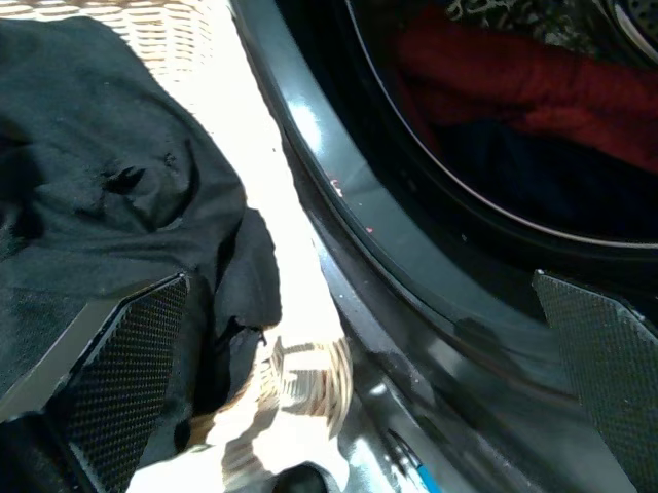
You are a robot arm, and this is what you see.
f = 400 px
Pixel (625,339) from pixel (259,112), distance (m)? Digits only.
0.224
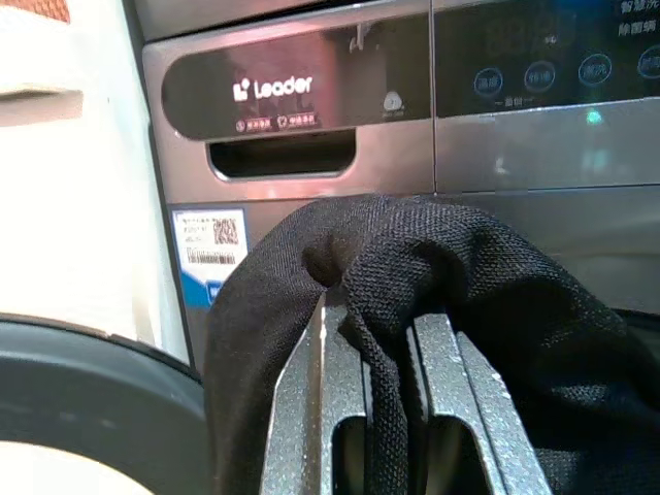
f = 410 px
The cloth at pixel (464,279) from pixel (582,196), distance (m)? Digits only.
0.166
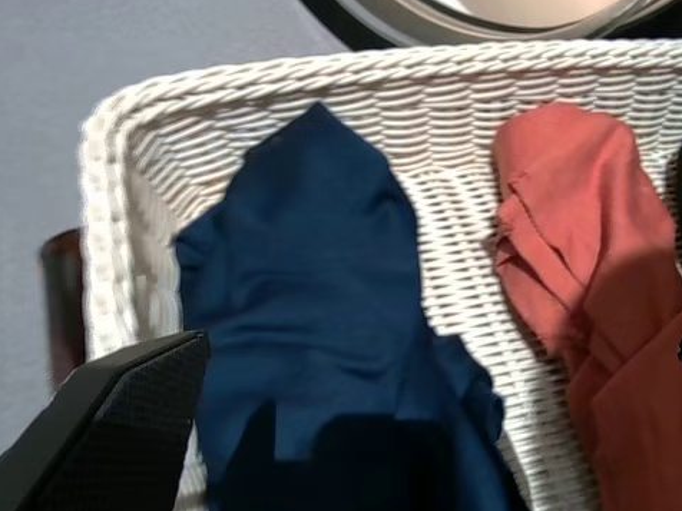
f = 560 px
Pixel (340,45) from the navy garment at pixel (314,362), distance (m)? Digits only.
0.303
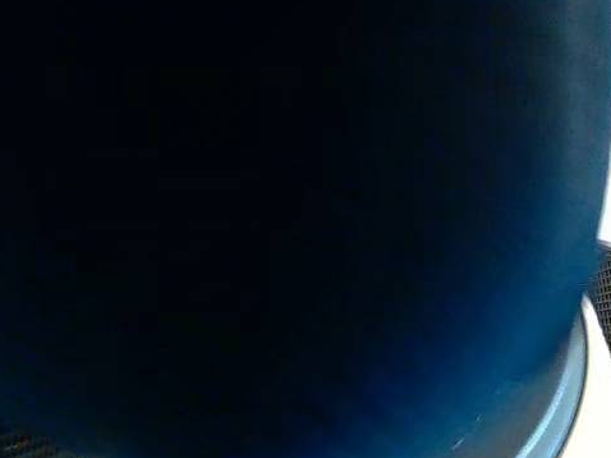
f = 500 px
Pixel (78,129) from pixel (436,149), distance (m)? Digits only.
0.049
